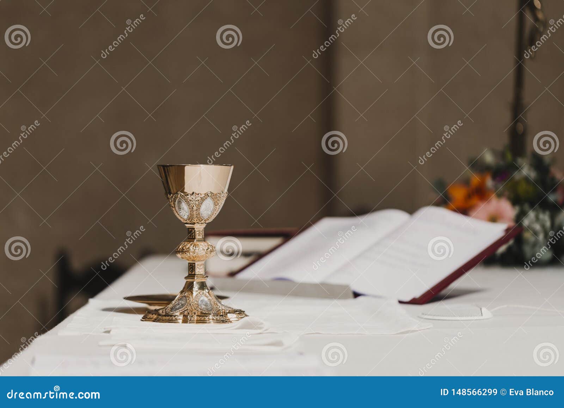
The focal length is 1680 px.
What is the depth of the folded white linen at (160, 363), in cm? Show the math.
Edges: (31, 363), (321, 363)
Physical span ~ 37.2 cm
Apparent span = 321 - 31 = 290 px
Distance = focal length * physical span / apparent span = 1680 * 37.2 / 290 = 215.5 cm
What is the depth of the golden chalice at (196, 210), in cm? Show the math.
Edges: (194, 165), (194, 323)
Physical span ~ 22.7 cm
Apparent span = 323 - 165 = 158 px
Distance = focal length * physical span / apparent span = 1680 * 22.7 / 158 = 241.4 cm
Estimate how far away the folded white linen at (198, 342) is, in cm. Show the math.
Edges: (101, 341), (296, 343)
Physical span ~ 26.0 cm
Apparent span = sqrt((296 - 101)**2 + (343 - 341)**2) = 195 px
Distance = focal length * physical span / apparent span = 1680 * 26.0 / 195 = 224.0 cm
